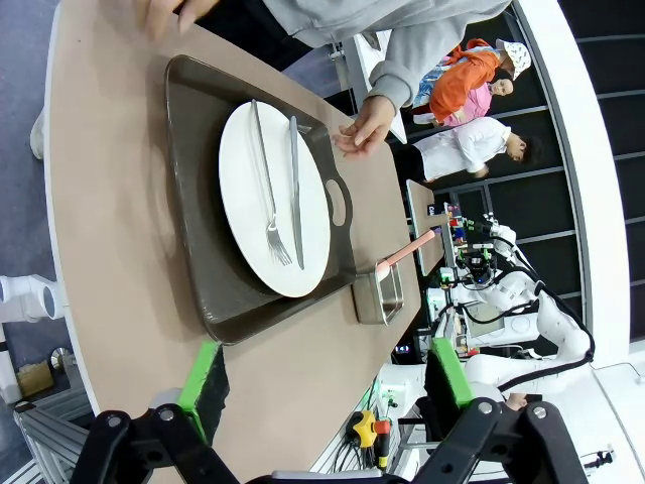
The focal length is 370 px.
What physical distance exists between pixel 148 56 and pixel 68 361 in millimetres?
1089

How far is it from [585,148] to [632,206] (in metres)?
0.93

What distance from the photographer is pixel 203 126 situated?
36.8 cm

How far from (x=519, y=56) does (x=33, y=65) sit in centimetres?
266.7

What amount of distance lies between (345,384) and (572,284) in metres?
4.56

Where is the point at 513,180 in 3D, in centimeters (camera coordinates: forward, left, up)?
(400.5, -234.2, 81.3)

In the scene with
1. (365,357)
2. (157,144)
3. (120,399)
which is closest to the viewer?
(120,399)

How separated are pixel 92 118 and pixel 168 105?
0.08m

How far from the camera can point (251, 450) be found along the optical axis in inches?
13.85

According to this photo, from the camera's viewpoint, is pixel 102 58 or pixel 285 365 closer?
pixel 102 58

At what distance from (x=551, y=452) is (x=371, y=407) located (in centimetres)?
110.5

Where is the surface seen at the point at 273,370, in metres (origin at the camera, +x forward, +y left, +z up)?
(0.419, 0.057, -0.147)

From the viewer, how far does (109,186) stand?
257 mm

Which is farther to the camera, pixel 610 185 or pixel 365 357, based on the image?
pixel 610 185

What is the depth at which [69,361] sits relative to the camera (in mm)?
961

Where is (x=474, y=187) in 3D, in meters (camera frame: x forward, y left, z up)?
(4.255, -1.900, 0.755)

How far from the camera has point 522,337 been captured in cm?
410.7

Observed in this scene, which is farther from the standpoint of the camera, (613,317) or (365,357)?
(613,317)

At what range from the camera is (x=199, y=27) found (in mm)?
382

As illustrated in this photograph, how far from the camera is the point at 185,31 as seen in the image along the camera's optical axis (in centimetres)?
35.9

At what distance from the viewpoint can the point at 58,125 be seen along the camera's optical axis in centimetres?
21.4

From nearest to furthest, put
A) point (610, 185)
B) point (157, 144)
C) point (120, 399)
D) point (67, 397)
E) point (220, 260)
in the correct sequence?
point (120, 399) → point (157, 144) → point (220, 260) → point (67, 397) → point (610, 185)

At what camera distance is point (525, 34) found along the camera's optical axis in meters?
3.31
